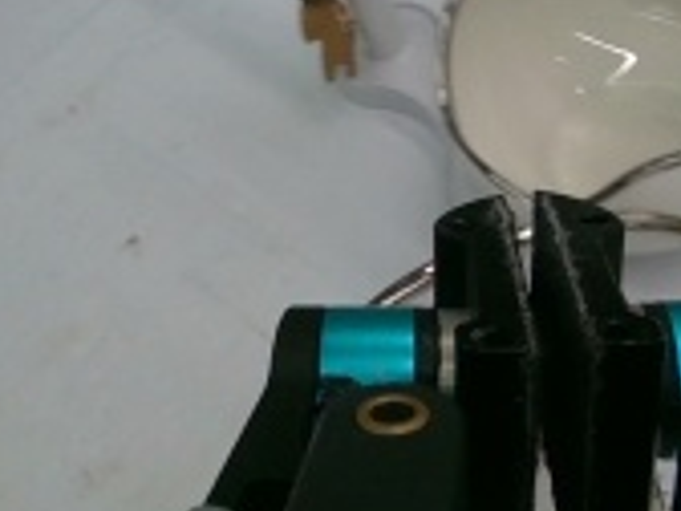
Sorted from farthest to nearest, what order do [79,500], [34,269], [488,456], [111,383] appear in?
[34,269], [111,383], [79,500], [488,456]

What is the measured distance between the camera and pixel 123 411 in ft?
1.251

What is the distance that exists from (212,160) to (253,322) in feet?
0.331

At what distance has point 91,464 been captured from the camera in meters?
0.373

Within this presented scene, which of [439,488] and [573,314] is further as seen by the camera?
[573,314]

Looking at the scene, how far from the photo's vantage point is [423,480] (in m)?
0.062

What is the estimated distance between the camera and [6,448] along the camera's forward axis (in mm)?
393

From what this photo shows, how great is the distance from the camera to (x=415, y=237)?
37.7 centimetres

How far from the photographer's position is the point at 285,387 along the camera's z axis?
0.277 ft

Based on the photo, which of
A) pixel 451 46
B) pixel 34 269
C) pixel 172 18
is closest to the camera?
pixel 451 46

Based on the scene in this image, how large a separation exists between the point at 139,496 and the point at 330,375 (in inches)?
11.55

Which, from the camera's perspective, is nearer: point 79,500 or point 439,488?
point 439,488

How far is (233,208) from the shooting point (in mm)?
422

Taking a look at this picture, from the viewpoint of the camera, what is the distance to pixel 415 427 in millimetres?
68

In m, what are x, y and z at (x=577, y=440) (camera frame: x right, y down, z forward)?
(0.023, 0.018, 0.083)

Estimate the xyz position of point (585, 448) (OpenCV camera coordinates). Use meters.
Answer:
(0.023, 0.018, 0.081)

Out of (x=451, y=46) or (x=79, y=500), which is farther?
(x=79, y=500)

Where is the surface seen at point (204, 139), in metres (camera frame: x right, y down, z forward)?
(-0.067, -0.059, 0.455)

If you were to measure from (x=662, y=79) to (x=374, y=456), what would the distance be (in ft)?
1.022

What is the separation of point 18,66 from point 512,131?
1.106 ft

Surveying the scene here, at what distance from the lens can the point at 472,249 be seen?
0.342ft

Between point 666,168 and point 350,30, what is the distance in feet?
0.652
